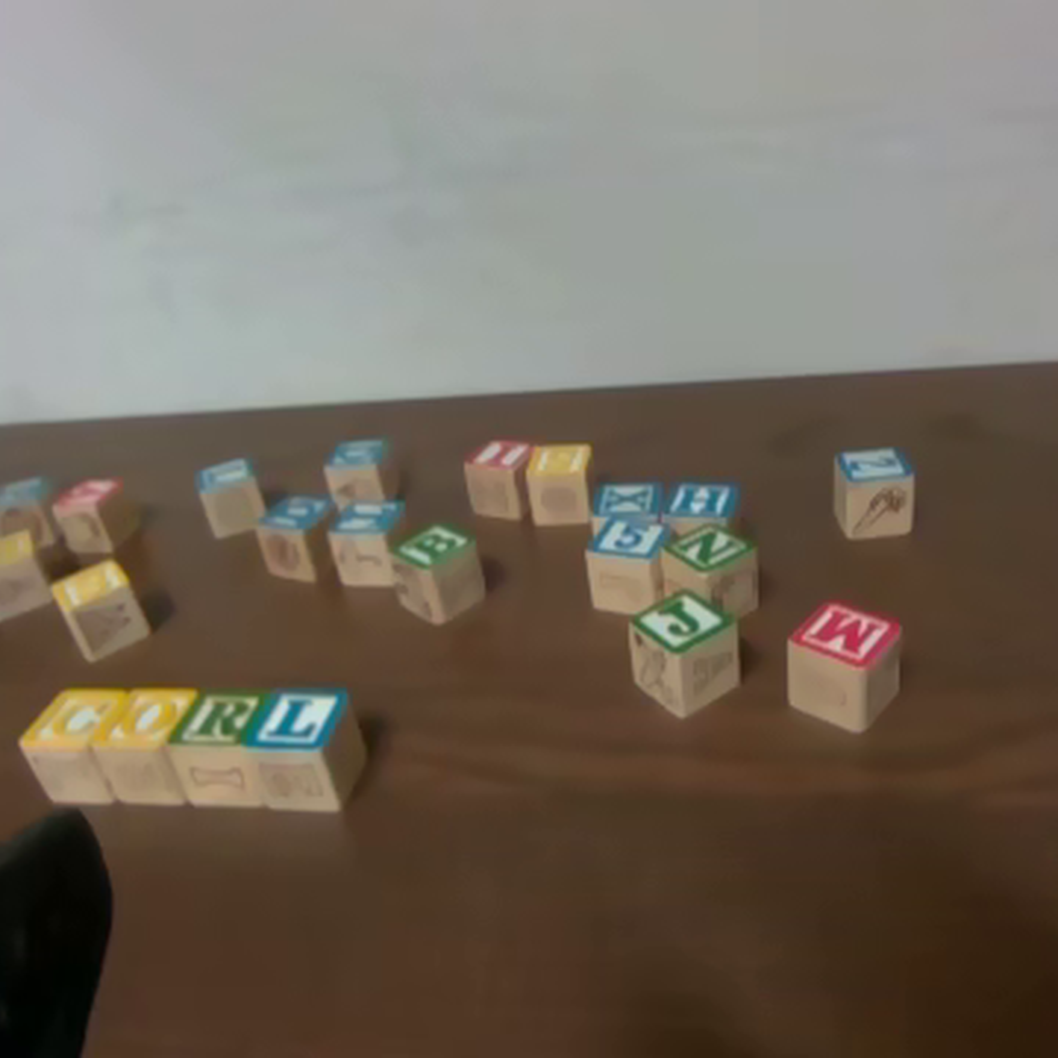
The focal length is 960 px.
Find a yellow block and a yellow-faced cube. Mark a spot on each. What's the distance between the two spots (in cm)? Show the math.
Yellow block: pixel (83, 709), depth ≈ 35.8 cm
Yellow-faced cube: pixel (95, 601), depth ≈ 42.7 cm
Difference in the image plane ≈ 4.6 cm
Depth difference = 42.7 - 35.8 = 6.9 cm
Straight-line distance = sqrt(difference in the image plane^2 + depth difference^2) = sqrt(4.6^2 + 6.9^2) = 8.3 cm
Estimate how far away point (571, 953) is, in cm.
27.7
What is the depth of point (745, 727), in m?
0.346
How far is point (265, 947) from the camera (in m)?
0.293
